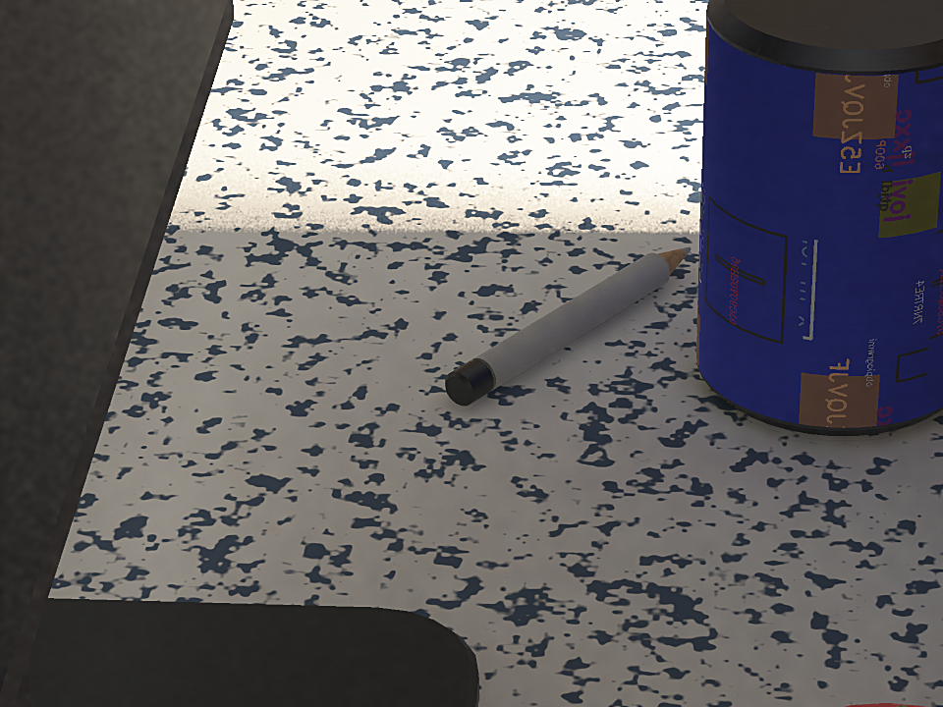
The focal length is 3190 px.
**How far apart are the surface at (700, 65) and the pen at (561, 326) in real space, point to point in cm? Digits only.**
20

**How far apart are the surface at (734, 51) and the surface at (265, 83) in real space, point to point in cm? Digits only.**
27

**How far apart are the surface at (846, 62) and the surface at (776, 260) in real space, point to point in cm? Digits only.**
6

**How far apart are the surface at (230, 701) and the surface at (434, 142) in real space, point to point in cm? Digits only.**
31

